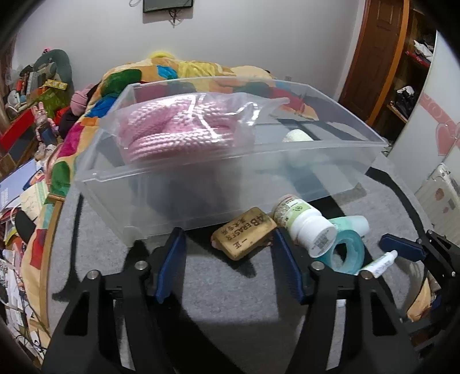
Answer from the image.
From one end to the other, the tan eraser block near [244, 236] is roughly 41 mm.
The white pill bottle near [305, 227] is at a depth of 102 mm.
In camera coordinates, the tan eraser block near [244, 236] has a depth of 110 mm.
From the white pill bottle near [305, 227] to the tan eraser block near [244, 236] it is 39 mm.
